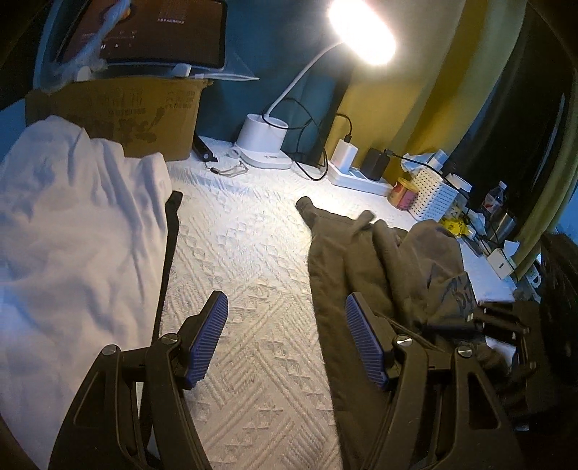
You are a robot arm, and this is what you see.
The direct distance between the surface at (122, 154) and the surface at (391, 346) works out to 11.1 in.
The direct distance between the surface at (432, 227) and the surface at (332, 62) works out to 13.4 in.
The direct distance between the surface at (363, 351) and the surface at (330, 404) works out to 3.5 in.
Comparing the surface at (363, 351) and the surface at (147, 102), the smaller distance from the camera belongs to the surface at (363, 351).
